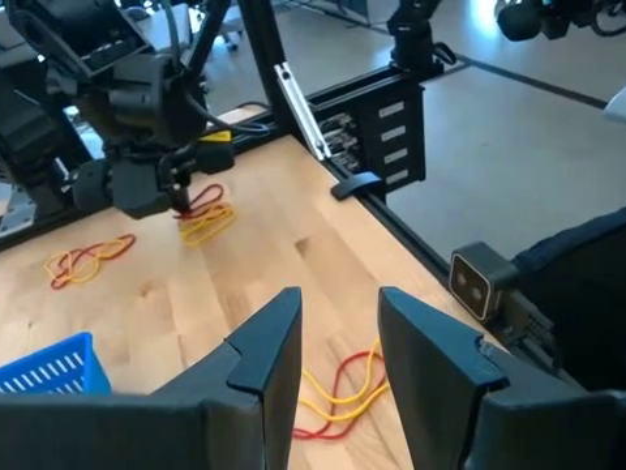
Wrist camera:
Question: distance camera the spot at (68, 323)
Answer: 0.436 m

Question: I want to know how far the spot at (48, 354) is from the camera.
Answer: 0.329 m

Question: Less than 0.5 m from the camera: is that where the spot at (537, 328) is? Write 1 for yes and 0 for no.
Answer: 1

